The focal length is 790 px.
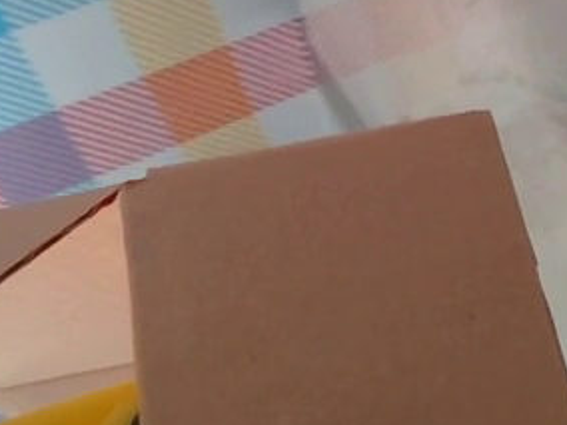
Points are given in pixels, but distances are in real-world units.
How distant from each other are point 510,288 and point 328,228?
0.019 meters

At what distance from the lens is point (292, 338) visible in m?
0.079

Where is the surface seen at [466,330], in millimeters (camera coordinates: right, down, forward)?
(18, 11, 76)

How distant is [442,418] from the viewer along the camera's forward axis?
0.074 metres

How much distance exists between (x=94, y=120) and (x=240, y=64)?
15.4cm

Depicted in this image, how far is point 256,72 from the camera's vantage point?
0.826 metres

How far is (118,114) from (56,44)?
0.093 metres

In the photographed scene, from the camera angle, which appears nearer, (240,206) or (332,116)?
(240,206)

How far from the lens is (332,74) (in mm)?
693

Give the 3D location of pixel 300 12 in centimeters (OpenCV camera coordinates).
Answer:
(1.6, -18.7, 72.6)

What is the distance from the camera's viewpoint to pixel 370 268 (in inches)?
3.14

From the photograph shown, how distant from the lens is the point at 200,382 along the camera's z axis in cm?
7.9

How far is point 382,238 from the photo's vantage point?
81 millimetres

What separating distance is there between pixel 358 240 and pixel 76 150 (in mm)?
779

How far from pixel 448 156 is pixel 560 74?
141 mm

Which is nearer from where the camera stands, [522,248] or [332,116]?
[522,248]

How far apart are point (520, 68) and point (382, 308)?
179mm

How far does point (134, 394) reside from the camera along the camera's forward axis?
0.089m

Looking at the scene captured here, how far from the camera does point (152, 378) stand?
80mm

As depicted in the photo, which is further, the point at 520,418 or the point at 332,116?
the point at 332,116

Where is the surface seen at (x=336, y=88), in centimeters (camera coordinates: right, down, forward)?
(4.8, -11.1, 70.0)
